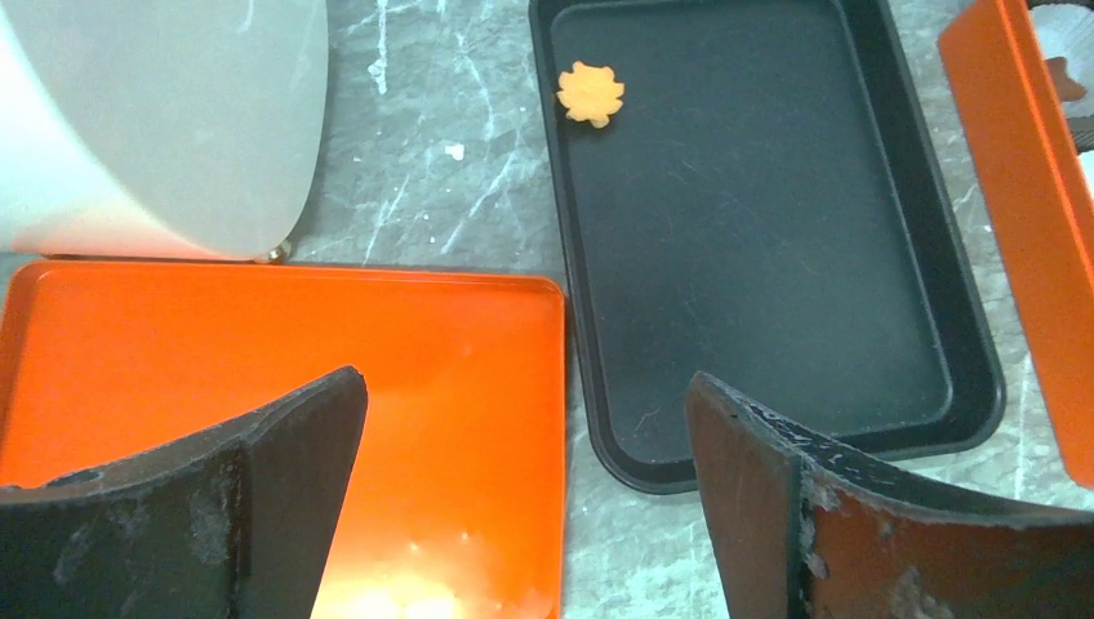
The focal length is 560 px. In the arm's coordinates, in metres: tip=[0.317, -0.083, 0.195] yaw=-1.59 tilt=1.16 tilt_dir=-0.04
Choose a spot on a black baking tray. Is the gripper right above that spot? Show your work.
Black baking tray: at (769, 261)
Going straight down, the gripper lands at: (517, 427)
Offset right in the image ~ 0.156 m
Offset up in the image ~ 0.105 m
Image right, in the arm's axes = (cos(yaw), sin(yaw)) = (cos(-1.59), sin(-1.59)) = (-0.019, -1.000)
Image up, in the arm's axes = (-sin(yaw), cos(yaw)) = (1.000, -0.019)
Move = offset right * image right + offset up * image up = 0.156 * (-0.019, -1.000) + 0.105 * (1.000, -0.019) = (0.102, -0.158) m
Goal = tip + move = (0.317, -0.083) + (0.102, -0.158) = (0.419, -0.241) m
Length of the move = sqrt(0.102**2 + (-0.158)**2) = 0.188 m
Lined up (within 0.02 m)? 0.188 >= 0.02, so no
